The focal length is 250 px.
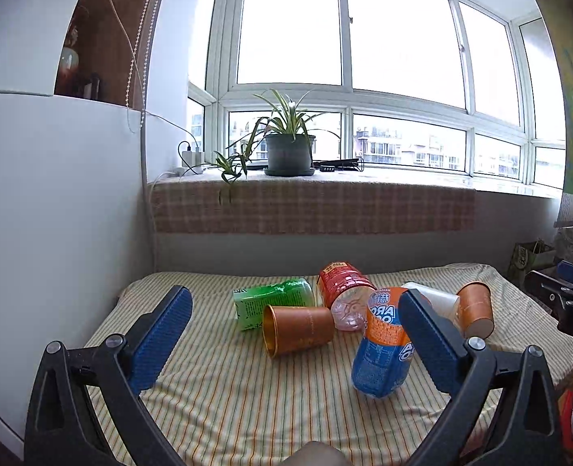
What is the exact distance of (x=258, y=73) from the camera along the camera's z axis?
114.1 cm

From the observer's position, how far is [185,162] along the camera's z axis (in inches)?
28.04

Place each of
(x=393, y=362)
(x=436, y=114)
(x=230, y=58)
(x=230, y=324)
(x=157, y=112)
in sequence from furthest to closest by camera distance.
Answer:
(x=436, y=114), (x=230, y=58), (x=157, y=112), (x=230, y=324), (x=393, y=362)

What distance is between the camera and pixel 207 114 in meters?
1.144

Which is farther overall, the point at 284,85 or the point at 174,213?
the point at 284,85

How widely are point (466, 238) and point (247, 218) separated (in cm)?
63.9

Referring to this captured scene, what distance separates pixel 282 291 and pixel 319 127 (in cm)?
112.3

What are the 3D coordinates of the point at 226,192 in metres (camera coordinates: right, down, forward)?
(-0.144, -0.095, 0.575)

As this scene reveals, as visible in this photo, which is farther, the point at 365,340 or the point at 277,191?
the point at 277,191

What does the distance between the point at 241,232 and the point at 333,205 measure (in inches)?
9.04

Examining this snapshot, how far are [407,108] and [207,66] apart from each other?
3.725ft

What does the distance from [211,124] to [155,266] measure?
0.851m

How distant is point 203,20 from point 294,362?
143.3 centimetres

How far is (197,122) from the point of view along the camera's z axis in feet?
3.494

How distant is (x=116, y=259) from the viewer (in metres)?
0.457

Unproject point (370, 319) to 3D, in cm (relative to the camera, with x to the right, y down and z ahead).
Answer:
(7.7, 8.1, 21.3)

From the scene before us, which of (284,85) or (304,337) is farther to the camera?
(284,85)

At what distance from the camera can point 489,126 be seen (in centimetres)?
116.8

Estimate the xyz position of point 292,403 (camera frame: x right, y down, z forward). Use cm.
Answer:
(0.5, 18.8, 22.8)

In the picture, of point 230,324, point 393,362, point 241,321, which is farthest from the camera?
point 230,324

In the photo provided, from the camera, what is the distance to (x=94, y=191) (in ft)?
1.241

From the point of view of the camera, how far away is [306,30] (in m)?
1.051

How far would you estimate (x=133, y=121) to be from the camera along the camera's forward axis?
0.480 m
